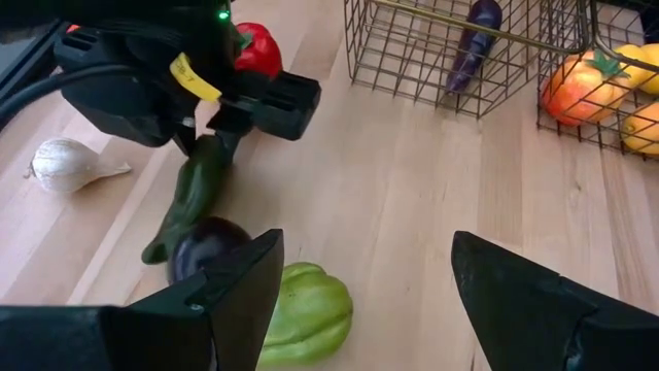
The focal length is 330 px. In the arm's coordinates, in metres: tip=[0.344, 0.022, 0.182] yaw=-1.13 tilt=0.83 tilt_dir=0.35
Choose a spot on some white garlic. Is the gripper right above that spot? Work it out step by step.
White garlic: pixel (67, 165)
Spot straight below the gripper: (328, 307)
Gap right in the picture ≈ -0.211 m
Gap up in the picture ≈ 0.106 m
Picture right, in the arm's axes = (cos(yaw), sin(yaw)) = (cos(-1.13), sin(-1.13)) = (0.427, -0.904)
Picture up, in the arm's axes = (-sin(yaw), cos(yaw)) = (0.904, 0.427)
Move = gap right * picture right + gap up * picture up = -0.211 * (0.427, -0.904) + 0.106 * (0.904, 0.427) = (0.006, 0.236) m
Target = tip + move = (0.344, 0.022) + (0.006, 0.236) = (0.350, 0.258) m
Length of the move = sqrt(0.006^2 + 0.236^2) = 0.236 m
Lined up (within 0.02 m)? 0.236 >= 0.02, so no
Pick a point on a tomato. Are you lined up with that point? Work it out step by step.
Tomato: pixel (587, 88)
Spot straight below the gripper: (328, 307)
Gap right in the picture ≈ 0.264 m
Gap up in the picture ≈ 0.212 m
Picture right, in the arm's axes = (cos(yaw), sin(yaw)) = (cos(-1.13), sin(-1.13)) = (0.427, -0.904)
Picture up, in the arm's axes = (-sin(yaw), cos(yaw)) = (0.904, 0.427)
Move = gap right * picture right + gap up * picture up = 0.264 * (0.427, -0.904) + 0.212 * (0.904, 0.427) = (0.304, -0.148) m
Target = tip + move = (0.344, 0.022) + (0.304, -0.148) = (0.648, -0.126) m
Length of the move = sqrt(0.304^2 + (-0.148)^2) = 0.338 m
Lined up (within 0.02 m)? 0.338 >= 0.02, so no
